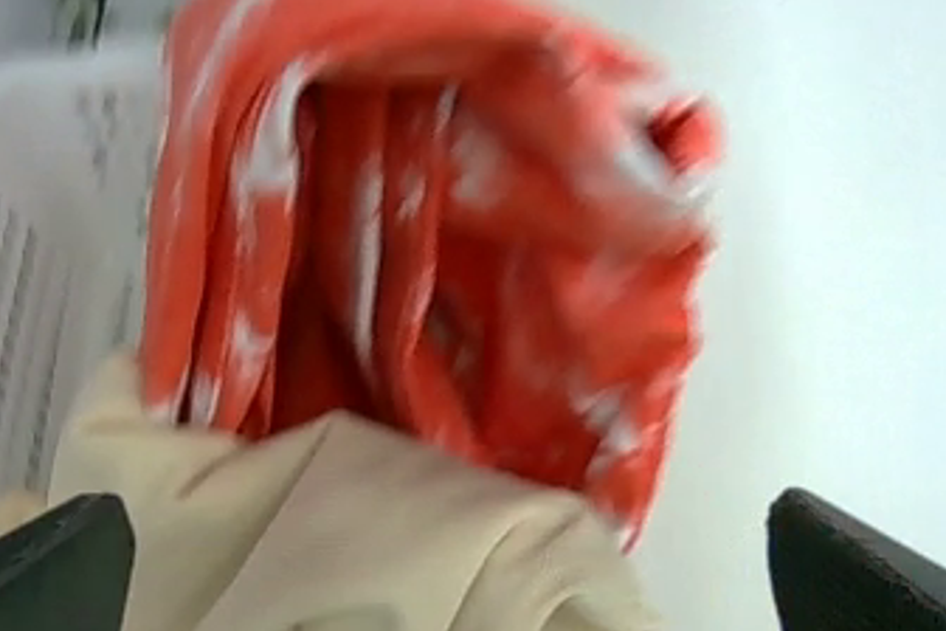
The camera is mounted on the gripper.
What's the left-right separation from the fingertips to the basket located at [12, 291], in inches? It comes to 7.1 inches to the left.
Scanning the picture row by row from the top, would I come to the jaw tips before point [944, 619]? Yes.
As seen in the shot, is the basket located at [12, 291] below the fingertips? No.
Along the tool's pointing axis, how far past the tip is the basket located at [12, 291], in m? Around 0.246 meters to go.
